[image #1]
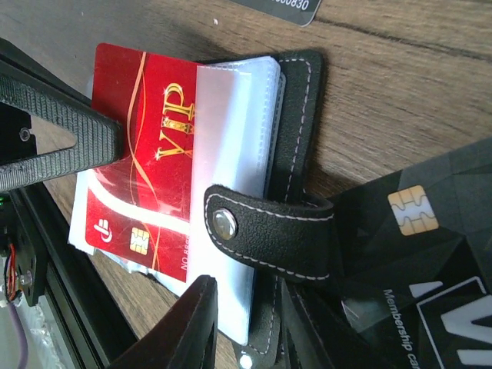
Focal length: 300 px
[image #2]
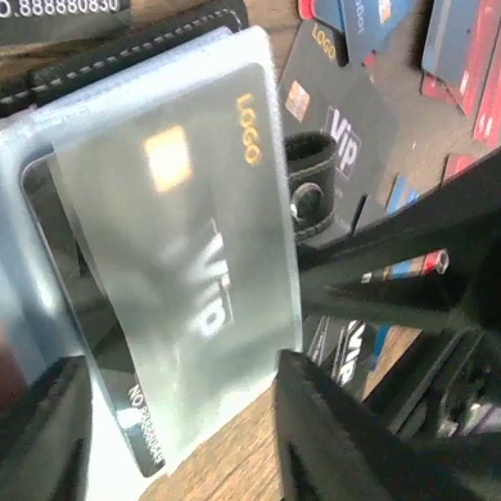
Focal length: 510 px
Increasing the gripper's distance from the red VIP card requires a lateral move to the left.
